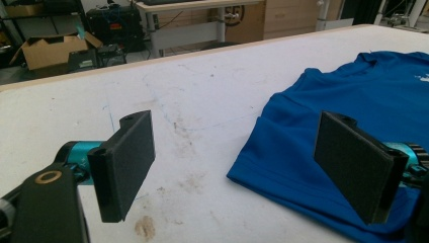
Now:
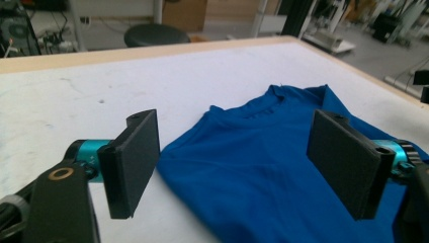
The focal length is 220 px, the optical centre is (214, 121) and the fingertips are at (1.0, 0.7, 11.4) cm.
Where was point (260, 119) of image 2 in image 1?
[356, 77]
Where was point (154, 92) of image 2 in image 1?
[251, 68]
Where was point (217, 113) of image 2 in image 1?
[313, 72]
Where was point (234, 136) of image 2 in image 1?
[334, 88]
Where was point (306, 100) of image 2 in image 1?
[403, 61]
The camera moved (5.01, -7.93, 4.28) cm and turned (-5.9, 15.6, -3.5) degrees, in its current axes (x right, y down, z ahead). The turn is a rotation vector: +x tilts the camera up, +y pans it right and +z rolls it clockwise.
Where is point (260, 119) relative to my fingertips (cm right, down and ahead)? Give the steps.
Match in image 1: (356, 77)
Lens distortion: small
Without the rotation = (356, 77) rotated by (5.9, -15.6, 3.5) degrees = (287, 66)
Shift in y = 66 − 119 = -53 px
Pixels from centre = 66 − 121 = -55 px
Depth = (focal length × move down − pixels from centre × move ahead) ÷ shift = (220 × (-7.93) − (-55) × 4.28) ÷ (-53) = (-1744.6 − (-235.4)) ÷ (-53) = -1509.2 ÷ (-53) = 28.5 cm
Right of the camera = (x − centre x) × depth ÷ focal length = (260 − 214) × 28.5 ÷ 220 = 6.0 cm
Down from the camera = (y − centre y) × depth ÷ focal length = (119 − 121) × 28.5 ÷ 220 = -0.3 cm
Offset = (right, down, depth) − fingertips = (6.0, -0.3, 28.5) − (1.0, 0.7, 11.4) = (5.0, -1.0, 17.1) cm
If I closed now, would that point be between the fingertips? no
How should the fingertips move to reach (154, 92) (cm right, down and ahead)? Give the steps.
Match in image 1: (251, 68)
Lens distortion: small
Without the rotation = (251, 68) rotated by (5.9, -15.6, 3.5) degrees = (195, 45)
Shift in y = 45 − 92 = -47 px
Pixels from centre = 45 − 121 = -76 px
Depth = (focal length × move down − pixels from centre × move ahead) ÷ shift = (220 × (-7.93) − (-76) × 4.28) ÷ (-47) = (-1744.6 − (-325.28)) ÷ (-47) = -1419.32 ÷ (-47) = 30.2 cm
Right of the camera = (x − centre x) × depth ÷ focal length = (154 − 214) × 30.2 ÷ 220 = -8.2 cm
Down from the camera = (y − centre y) × depth ÷ focal length = (92 − 121) × 30.2 ÷ 220 = -4.0 cm
Offset = (right, down, depth) − fingertips = (-8.2, -4.0, 30.2) − (1.0, 0.7, 11.4) = (-9.2, -4.7, 18.8) cm
If I closed now, would that point be between the fingertips? no
